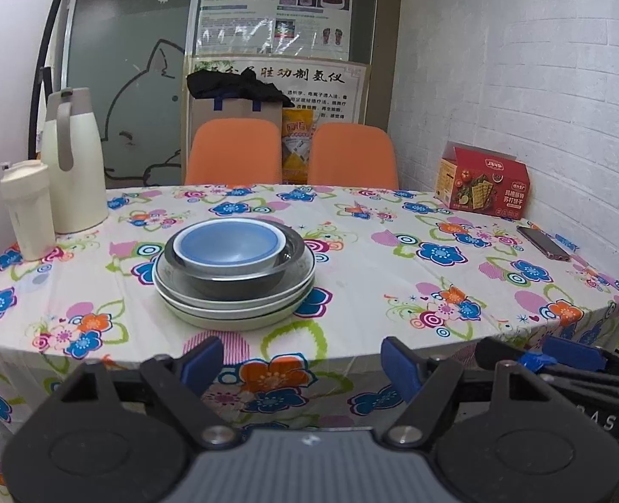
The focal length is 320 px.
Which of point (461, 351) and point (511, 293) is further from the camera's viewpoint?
point (511, 293)

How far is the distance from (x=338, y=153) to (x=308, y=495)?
1257 mm

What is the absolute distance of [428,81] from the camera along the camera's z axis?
1.19 meters

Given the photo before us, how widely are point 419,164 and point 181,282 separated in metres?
1.29

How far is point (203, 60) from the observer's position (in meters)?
1.36

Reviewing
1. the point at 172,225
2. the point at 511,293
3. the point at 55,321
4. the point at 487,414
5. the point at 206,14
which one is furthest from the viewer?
the point at 206,14

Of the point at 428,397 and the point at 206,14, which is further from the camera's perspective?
the point at 206,14

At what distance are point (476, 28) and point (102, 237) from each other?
49.91 inches

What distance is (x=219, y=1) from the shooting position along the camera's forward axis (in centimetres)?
121.1

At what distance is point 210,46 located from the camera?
133.0 centimetres

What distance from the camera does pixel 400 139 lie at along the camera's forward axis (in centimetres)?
150.9

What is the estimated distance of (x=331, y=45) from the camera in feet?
4.64

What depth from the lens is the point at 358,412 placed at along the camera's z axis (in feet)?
1.05

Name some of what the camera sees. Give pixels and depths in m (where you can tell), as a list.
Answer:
- red cracker box (485,183): 0.700 m
- cream thermos jug (74,159): 0.417 m
- dark metal bowl (235,279): 0.266 m
- small cream bottle (28,208)
- blue bowl (228,246): 0.359 m
- phone (543,243): 0.571 m

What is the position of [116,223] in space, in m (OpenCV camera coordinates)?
(-0.356, -0.054, 0.509)

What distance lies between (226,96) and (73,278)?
3.981 ft

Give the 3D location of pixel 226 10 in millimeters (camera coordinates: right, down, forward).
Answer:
(-429, -1239, 1247)

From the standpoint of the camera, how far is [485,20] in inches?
29.61
